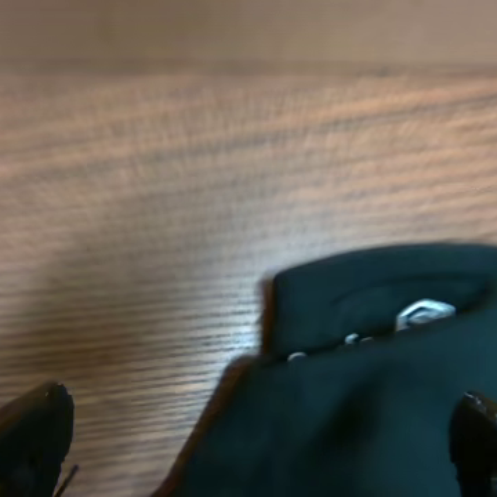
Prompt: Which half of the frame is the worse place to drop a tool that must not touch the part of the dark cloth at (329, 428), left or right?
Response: right

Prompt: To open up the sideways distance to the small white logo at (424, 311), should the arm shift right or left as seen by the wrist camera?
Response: left

